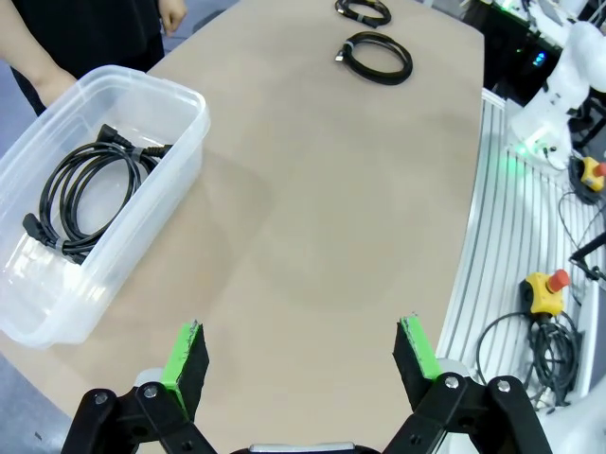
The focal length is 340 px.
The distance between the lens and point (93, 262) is 26.9 centimetres.
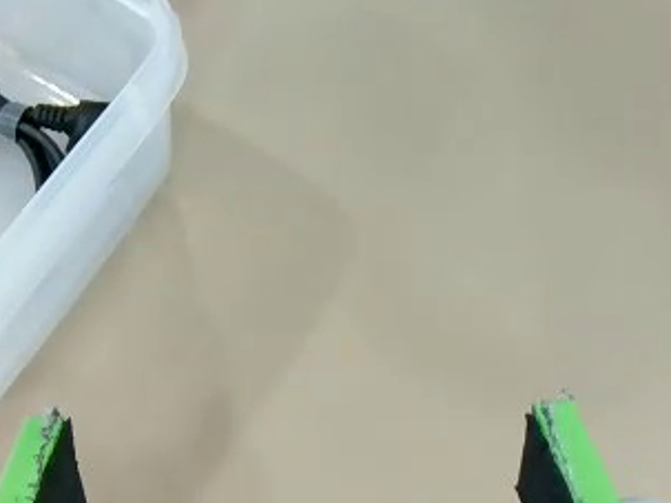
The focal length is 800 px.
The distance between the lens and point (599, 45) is 47.3 centimetres.
